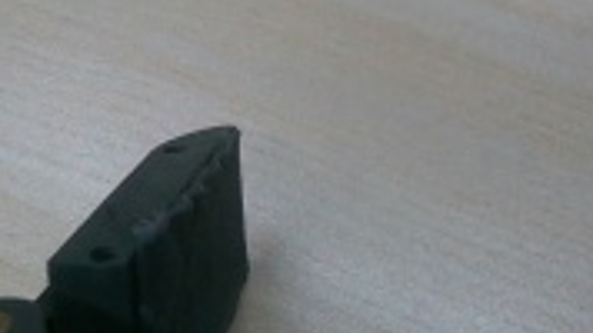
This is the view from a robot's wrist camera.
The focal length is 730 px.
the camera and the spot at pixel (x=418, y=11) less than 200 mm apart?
Yes
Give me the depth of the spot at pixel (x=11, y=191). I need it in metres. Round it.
Around 0.12 m.
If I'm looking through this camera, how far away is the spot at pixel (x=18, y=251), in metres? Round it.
I'd say 0.12 m.
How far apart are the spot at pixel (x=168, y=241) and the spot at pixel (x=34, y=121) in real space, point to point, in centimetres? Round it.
It comes to 7 cm.
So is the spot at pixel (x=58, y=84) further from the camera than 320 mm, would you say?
No
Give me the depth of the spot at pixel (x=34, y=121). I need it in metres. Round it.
Approximately 0.13 m.
